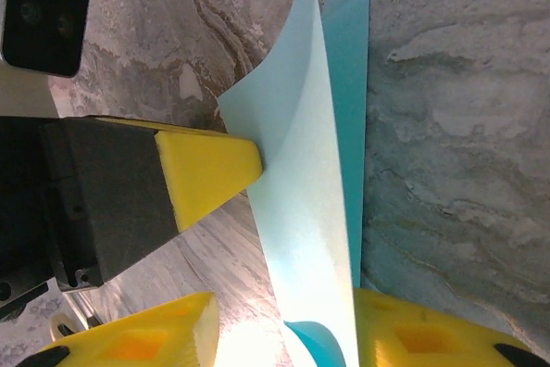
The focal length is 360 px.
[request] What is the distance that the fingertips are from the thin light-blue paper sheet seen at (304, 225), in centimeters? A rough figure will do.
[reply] 5
